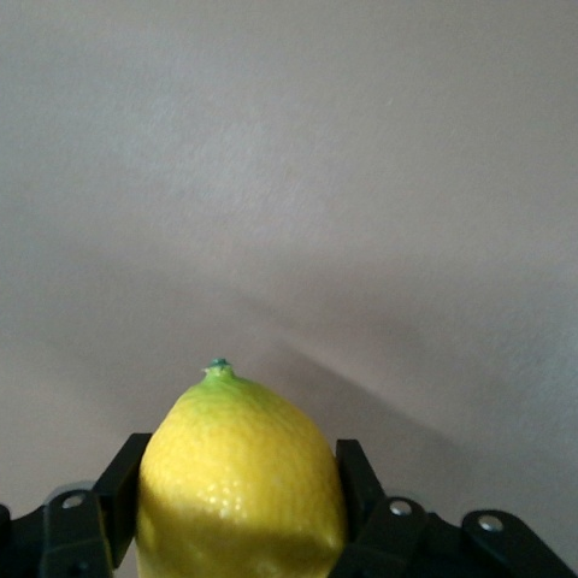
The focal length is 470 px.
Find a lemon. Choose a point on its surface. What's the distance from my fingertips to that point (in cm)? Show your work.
Where the fingertips would meet: at (245, 470), depth ≈ 16.4 cm
Lemon: at (240, 496), depth ≈ 11.1 cm
Ahead = object depth - fingertip depth = 11.1 - 16.4 = -5.3 cm
Right of the fingertips ≈ 0.2 cm
Down from the fingertips ≈ -1.4 cm
Distance = sqrt(ahead^2 + right^2 + down^2) = sqrt((-5.3)^2 + 0.2^2 + (-1.4)^2) = 5.5 cm
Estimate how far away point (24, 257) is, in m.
0.221
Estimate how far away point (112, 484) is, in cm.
12.4
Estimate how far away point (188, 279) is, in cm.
21.2
